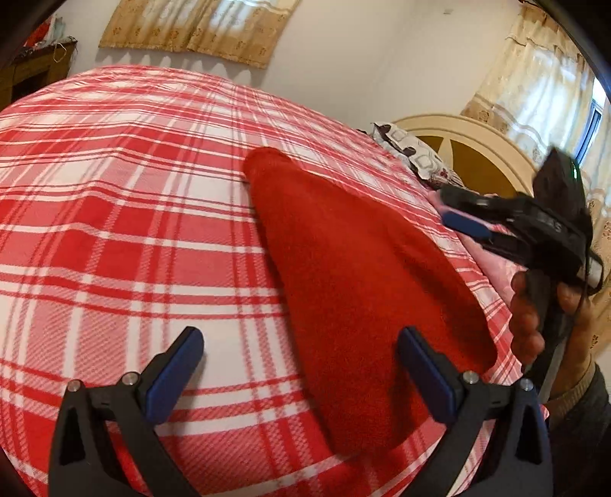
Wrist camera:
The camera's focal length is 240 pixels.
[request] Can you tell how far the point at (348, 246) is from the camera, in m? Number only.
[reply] 0.167
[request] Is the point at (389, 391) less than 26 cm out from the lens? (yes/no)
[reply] Yes.
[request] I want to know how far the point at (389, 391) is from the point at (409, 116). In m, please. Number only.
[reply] 1.731
